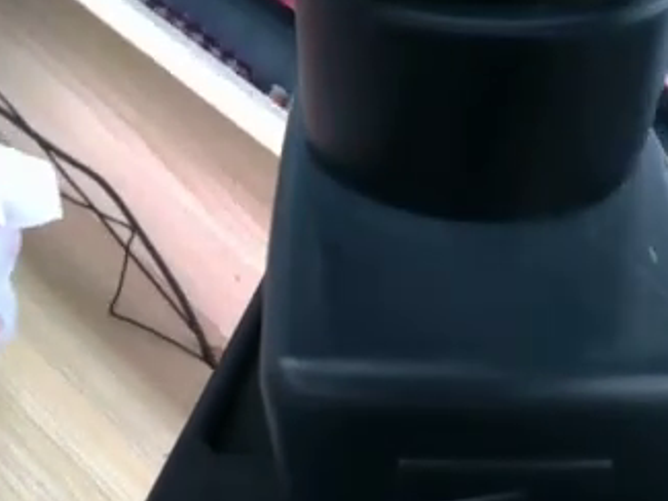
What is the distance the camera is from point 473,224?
0.060 meters

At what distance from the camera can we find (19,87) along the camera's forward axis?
620 mm

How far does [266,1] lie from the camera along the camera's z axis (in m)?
1.827

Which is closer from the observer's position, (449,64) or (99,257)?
(449,64)

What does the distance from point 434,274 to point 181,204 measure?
0.522 m

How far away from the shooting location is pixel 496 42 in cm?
5.0

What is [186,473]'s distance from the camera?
0.244ft

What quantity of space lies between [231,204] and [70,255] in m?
0.124

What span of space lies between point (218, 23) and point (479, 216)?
6.326 ft

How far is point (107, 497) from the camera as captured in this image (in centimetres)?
31.5

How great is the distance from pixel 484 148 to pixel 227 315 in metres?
0.501

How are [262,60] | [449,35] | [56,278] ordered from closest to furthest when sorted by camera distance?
[449,35] < [56,278] < [262,60]

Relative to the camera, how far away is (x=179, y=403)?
42.6cm

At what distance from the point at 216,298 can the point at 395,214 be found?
0.496 metres

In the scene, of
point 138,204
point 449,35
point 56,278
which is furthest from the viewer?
point 138,204

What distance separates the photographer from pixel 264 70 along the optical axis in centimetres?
183.2

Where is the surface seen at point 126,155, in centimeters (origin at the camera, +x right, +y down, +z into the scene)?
(-17.2, -8.0, 57.9)

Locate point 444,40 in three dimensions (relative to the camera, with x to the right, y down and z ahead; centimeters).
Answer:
(0.8, -1.6, 5.0)

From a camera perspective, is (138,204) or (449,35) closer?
(449,35)

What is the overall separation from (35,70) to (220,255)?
0.802 ft

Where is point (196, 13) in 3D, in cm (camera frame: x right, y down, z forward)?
(-36.8, -64.3, 187.5)

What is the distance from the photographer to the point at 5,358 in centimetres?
36.3
